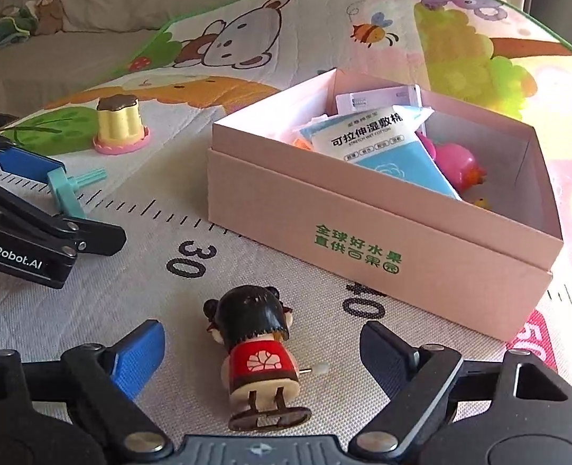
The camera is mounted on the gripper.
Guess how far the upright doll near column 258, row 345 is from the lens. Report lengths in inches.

5.2in

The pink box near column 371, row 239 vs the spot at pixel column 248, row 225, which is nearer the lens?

the pink box near column 371, row 239

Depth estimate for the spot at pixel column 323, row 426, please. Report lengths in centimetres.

14.7cm

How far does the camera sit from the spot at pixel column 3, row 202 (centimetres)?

14.6cm

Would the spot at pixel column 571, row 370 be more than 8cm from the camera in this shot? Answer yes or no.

yes

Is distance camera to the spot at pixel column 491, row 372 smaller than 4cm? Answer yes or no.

no

